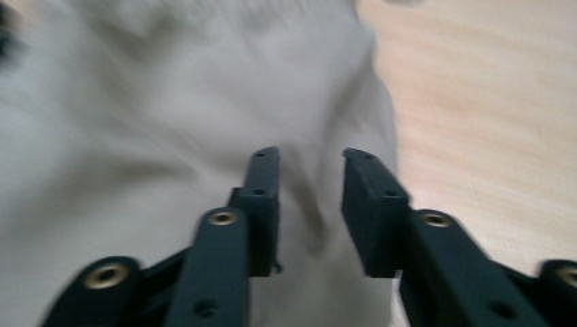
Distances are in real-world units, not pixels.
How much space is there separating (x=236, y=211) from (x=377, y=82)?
0.173m

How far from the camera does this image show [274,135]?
0.597 feet

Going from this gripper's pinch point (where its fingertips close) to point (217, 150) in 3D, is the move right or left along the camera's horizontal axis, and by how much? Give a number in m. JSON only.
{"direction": "left", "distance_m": 0.052}

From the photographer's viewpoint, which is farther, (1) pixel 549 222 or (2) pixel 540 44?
(2) pixel 540 44

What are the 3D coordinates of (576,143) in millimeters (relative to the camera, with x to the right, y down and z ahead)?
(178, -12, 181)

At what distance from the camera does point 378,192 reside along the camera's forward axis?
7.6 centimetres

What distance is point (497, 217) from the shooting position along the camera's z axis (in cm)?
15.6

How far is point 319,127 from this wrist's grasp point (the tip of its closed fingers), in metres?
0.077

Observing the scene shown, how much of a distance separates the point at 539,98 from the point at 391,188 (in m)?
0.200

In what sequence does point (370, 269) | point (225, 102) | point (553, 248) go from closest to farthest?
point (370, 269), point (553, 248), point (225, 102)

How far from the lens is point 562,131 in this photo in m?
0.187

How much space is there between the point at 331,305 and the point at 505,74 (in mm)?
216

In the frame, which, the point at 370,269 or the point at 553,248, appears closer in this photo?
the point at 370,269

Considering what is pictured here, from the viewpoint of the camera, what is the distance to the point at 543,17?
0.260m

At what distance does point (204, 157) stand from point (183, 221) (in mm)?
43

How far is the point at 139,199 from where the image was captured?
0.539ft

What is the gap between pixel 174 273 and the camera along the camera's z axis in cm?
6.5

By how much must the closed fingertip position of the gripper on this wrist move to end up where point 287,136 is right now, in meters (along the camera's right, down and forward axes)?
(-0.009, -0.022, 0.068)

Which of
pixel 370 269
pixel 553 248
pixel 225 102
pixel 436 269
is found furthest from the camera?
pixel 225 102

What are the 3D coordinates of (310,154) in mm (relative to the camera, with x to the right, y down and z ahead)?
(13, -5, 173)

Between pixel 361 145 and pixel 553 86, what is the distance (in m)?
0.154

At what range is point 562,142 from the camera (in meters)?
0.182

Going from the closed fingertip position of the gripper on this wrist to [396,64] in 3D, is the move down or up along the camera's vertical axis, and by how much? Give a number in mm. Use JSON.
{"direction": "up", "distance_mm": 81}

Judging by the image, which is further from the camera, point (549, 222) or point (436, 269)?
point (549, 222)

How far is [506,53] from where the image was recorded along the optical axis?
23.1 centimetres

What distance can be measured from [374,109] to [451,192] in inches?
2.73

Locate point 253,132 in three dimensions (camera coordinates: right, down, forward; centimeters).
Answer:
(-2.1, -1.9, 18.6)
